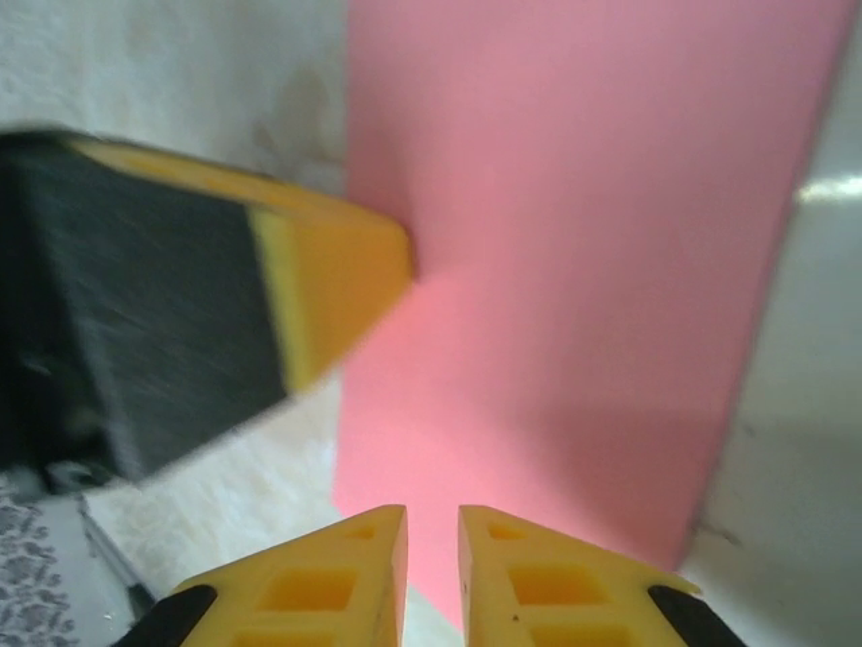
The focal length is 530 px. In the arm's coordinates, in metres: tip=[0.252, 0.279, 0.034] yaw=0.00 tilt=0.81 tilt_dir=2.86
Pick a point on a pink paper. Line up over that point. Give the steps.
Pink paper: pixel (587, 162)
Where the gripper would land: (522, 475)
Gap right in the image ≈ 0.011 m
Gap up in the image ≈ 0.063 m
Image right, in the arm's axes = (cos(yaw), sin(yaw)) = (cos(0.00), sin(0.00)) = (1.000, 0.000)
Image up, in the arm's axes = (-sin(yaw), cos(yaw)) = (0.000, 1.000)
Move = gap right · image right + gap up · image up = 0.011 · (1.000, 0.000) + 0.063 · (0.000, 1.000) = (0.011, 0.063) m
Goal = tip + move = (0.252, 0.279) + (0.011, 0.063) = (0.263, 0.342) m
Length of the move = √(0.011² + 0.063²) = 0.064 m
Lined up before the move (within 0.02 m)? 0.064 ≥ 0.02, so no
